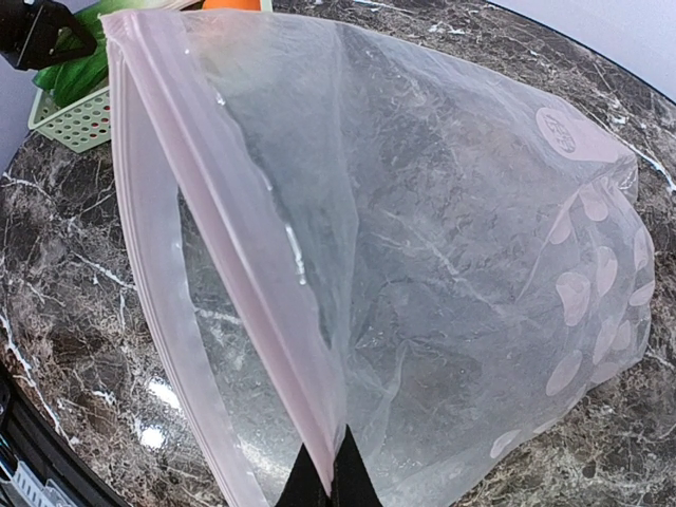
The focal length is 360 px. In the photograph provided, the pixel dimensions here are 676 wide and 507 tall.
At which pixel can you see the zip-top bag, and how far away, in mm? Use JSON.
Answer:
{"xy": [444, 265], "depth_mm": 281}

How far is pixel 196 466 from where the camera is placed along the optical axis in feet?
0.854

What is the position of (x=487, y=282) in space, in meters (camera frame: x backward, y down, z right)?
(-0.277, 0.023, 0.131)

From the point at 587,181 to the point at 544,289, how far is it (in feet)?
0.442

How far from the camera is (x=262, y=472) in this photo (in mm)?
251

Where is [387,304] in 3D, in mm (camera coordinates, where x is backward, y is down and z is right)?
(-272, 38, 45)

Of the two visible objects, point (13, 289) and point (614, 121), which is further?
point (13, 289)

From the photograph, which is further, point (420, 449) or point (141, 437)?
point (141, 437)

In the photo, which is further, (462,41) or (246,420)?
(462,41)

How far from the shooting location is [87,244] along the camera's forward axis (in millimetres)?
330

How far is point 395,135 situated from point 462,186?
74mm

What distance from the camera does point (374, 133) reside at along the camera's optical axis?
306 millimetres

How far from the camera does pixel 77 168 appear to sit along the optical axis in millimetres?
362

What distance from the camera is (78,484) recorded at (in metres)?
0.261

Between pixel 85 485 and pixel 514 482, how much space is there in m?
0.406

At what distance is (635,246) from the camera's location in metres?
0.275

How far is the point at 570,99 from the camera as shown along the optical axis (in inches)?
12.34

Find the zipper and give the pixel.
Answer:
(228,232)

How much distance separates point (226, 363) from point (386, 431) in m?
0.136
